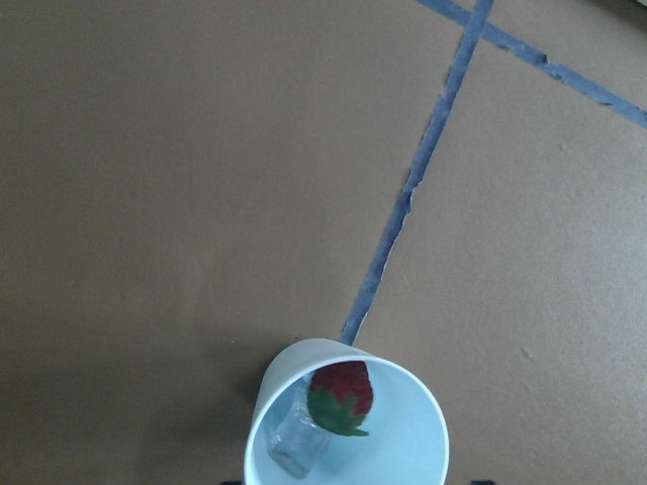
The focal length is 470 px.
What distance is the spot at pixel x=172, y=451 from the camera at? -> It's 24.0 centimeters away.
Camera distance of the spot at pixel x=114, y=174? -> Roughly 23.2 centimeters.
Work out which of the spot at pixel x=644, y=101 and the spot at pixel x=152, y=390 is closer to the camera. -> the spot at pixel x=152, y=390
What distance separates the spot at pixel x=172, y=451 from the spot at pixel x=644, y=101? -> approx 34.5 centimeters
